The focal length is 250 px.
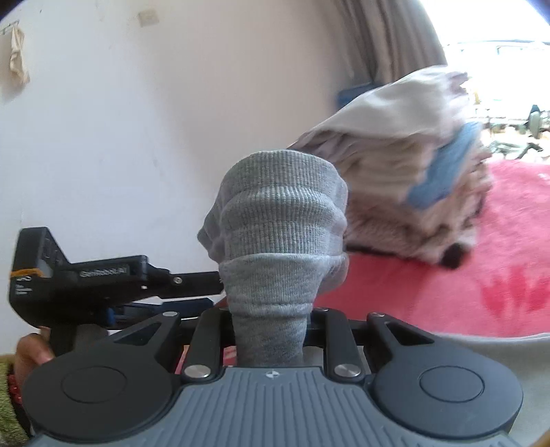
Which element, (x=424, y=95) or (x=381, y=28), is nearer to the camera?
(x=424, y=95)

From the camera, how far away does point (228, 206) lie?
84 millimetres

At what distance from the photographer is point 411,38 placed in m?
0.955

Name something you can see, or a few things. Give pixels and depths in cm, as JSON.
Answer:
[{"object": "grey knit garment", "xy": [278, 220], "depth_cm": 8.0}, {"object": "pink bedspread", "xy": [447, 292], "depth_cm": 26.3}]

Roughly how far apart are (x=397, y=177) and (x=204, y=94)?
0.984 meters

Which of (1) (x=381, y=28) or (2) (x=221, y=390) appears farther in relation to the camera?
(1) (x=381, y=28)

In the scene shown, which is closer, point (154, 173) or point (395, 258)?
point (395, 258)

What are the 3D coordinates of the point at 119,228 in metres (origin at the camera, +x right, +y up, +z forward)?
(-0.593, 0.027, 0.862)

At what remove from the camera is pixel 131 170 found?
0.853 m

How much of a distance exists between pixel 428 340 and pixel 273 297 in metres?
0.054

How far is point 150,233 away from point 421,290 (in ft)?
3.116

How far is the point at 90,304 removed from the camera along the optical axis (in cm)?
16.3

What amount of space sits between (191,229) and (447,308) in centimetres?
97.4

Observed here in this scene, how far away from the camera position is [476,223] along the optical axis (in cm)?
34.1

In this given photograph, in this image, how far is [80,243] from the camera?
2.535 feet

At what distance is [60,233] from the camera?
714 millimetres

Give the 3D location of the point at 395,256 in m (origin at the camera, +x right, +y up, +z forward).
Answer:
(0.186, -0.032, 0.359)

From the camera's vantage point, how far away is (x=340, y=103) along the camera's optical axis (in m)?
1.388
